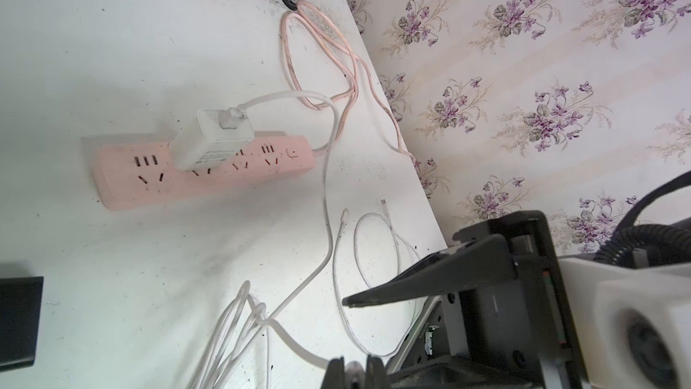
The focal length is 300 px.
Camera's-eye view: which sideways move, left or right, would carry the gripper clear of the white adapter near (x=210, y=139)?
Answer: Right.
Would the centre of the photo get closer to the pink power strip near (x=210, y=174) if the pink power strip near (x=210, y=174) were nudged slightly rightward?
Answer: Yes.
